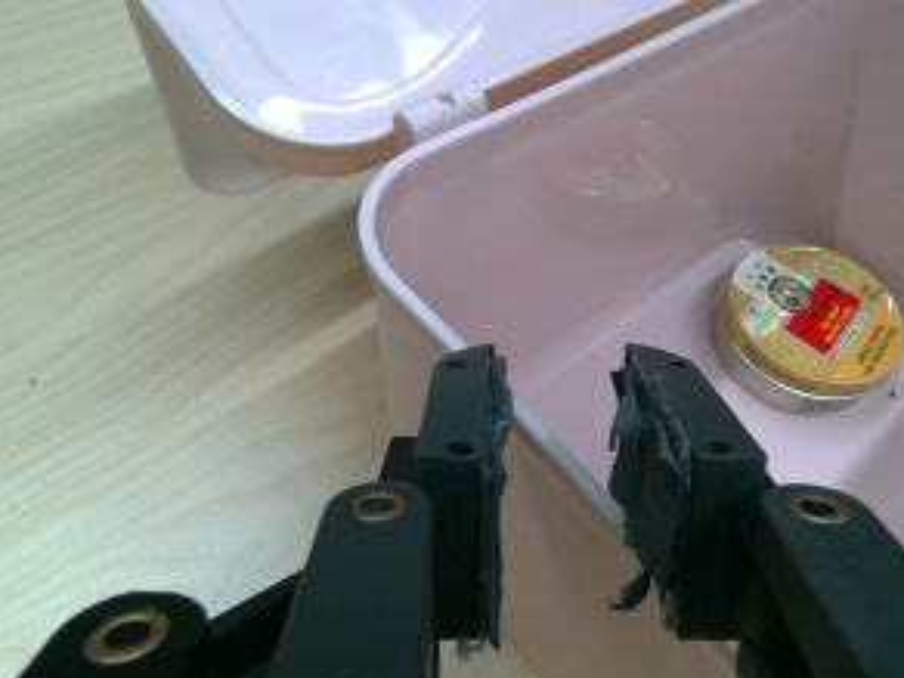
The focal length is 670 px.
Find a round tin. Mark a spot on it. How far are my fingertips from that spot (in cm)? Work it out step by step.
Where the fingertips would meet: at (565, 409), depth ≈ 11.2 cm
Round tin: at (806, 323), depth ≈ 25.4 cm
Ahead = object depth - fingertip depth = 25.4 - 11.2 = 14.2 cm
Right of the fingertips ≈ 10.5 cm
Down from the fingertips ≈ -2.4 cm
Total distance = sqrt(ahead^2 + right^2 + down^2) = sqrt(14.2^2 + 10.5^2 + (-2.4)^2) = 17.8 cm
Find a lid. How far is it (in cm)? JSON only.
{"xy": [304, 69], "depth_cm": 20.2}
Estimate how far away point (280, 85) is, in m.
0.195
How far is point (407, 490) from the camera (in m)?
0.073
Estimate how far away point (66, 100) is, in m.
0.321
